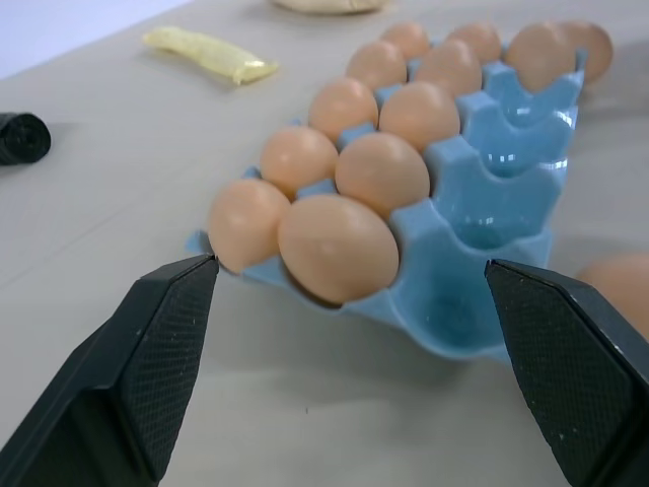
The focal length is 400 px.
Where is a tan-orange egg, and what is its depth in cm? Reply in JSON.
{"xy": [339, 251], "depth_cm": 13.9}
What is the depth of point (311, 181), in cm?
18.8
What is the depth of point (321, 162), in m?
0.189
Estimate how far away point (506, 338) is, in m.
0.095
